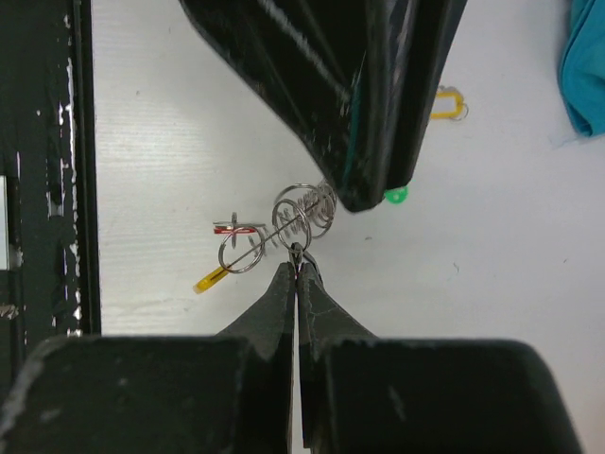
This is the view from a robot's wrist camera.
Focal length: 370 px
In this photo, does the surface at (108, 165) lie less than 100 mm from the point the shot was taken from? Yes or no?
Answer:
No.
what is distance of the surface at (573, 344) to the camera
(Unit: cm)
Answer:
Approximately 36.0 cm.
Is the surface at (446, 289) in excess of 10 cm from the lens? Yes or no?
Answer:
Yes.
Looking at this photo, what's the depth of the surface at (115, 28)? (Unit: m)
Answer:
Approximately 0.292 m.
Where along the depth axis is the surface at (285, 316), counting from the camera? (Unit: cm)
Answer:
Approximately 9.1 cm.
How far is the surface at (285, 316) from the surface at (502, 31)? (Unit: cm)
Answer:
Approximately 39.0 cm.
